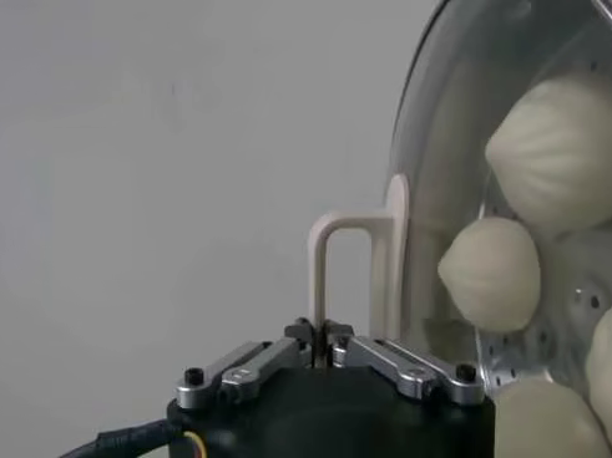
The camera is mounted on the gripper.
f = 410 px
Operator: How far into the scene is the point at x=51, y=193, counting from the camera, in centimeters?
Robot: 48.4 centimeters.
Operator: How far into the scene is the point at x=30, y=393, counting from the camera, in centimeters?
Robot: 52.4 centimeters.
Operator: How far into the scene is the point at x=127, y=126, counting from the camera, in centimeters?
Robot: 47.6 centimeters.
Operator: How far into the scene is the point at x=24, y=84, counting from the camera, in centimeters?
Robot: 46.4 centimeters.
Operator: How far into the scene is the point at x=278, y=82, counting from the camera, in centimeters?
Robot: 47.5 centimeters.
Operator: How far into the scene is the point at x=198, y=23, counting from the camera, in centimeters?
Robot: 46.0 centimeters.
